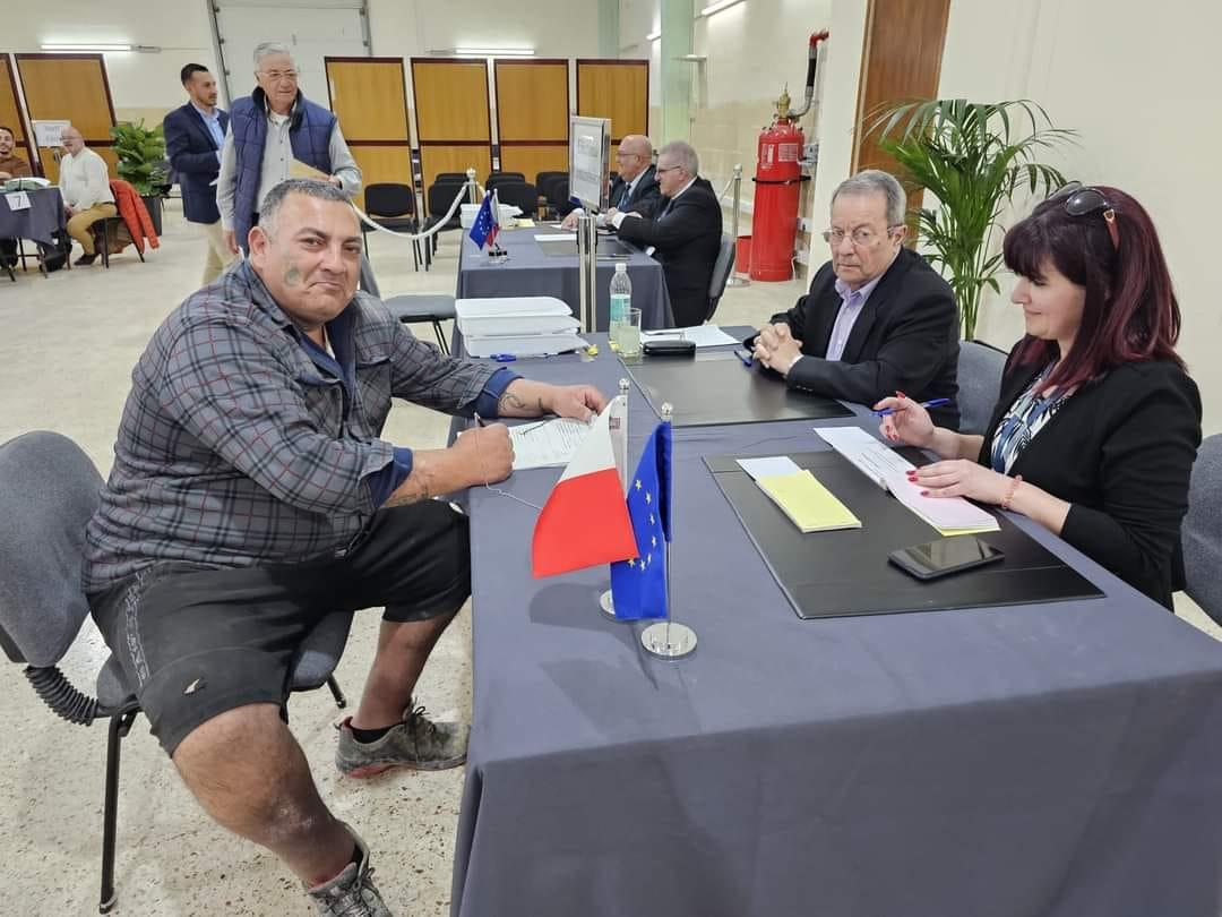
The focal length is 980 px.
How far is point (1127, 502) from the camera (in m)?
1.450
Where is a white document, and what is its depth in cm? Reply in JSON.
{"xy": [900, 483], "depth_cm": 156.3}
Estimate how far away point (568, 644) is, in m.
1.213
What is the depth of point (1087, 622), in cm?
124.3
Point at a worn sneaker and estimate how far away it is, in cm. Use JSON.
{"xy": [403, 746], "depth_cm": 188.6}
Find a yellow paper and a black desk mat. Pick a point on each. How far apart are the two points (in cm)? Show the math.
Yellow paper: pixel (808, 502), depth ≈ 151.0 cm
Black desk mat: pixel (869, 546), depth ≈ 139.6 cm
Gap across the image ≈ 8.6 cm
Depth gap = 151.0 - 139.6 = 11.4 cm
Straight-line distance = √(gap across the image² + depth gap²) = √(8.6² + 11.4²) = 14.3 cm
